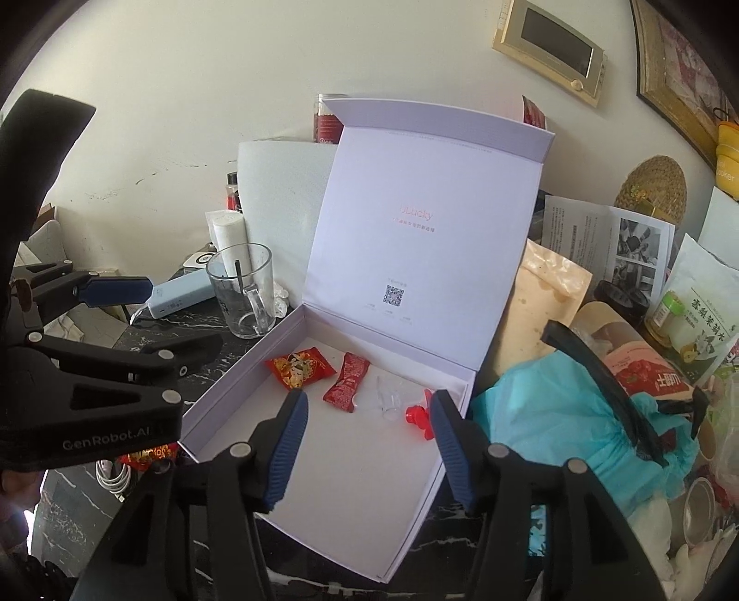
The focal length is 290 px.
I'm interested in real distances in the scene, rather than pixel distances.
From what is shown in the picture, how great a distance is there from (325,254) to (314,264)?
1.9cm

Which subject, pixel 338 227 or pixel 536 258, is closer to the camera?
pixel 536 258

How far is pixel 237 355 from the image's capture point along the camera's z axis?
1.156ft

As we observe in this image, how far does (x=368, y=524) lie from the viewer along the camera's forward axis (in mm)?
210

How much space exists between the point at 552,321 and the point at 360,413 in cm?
22.1

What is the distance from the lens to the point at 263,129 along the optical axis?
0.432 metres

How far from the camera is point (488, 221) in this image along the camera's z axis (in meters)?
0.245

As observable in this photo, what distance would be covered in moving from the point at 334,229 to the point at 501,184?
0.614ft

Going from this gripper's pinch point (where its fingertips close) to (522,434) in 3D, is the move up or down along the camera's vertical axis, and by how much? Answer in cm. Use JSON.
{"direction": "down", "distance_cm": 4.0}

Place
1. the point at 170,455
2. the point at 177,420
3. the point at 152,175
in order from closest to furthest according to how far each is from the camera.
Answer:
the point at 177,420 < the point at 170,455 < the point at 152,175

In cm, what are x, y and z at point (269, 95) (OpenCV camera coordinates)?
(-18.3, -42.3, 38.7)

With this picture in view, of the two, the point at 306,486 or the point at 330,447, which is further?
the point at 330,447

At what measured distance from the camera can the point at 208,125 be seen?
0.421m

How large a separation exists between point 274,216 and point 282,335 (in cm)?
16.1

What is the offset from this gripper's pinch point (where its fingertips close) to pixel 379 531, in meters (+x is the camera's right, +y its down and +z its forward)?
(0.010, 0.154, 0.076)

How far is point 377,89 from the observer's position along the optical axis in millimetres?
374

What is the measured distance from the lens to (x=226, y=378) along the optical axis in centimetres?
26.1

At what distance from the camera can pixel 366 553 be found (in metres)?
0.188

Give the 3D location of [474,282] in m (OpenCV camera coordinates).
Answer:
(0.105, -0.037, 0.264)

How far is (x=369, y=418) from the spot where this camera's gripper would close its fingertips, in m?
0.181

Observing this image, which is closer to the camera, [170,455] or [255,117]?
[170,455]

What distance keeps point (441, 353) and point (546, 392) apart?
0.138 m

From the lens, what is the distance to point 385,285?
0.301 meters

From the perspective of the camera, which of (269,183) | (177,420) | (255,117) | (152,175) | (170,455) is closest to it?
(177,420)

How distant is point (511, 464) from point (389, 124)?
0.310m

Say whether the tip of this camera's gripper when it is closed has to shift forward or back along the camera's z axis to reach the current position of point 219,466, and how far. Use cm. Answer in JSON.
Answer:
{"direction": "back", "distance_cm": 6.5}

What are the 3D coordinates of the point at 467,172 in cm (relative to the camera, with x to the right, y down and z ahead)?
(9.9, -14.6, 24.1)
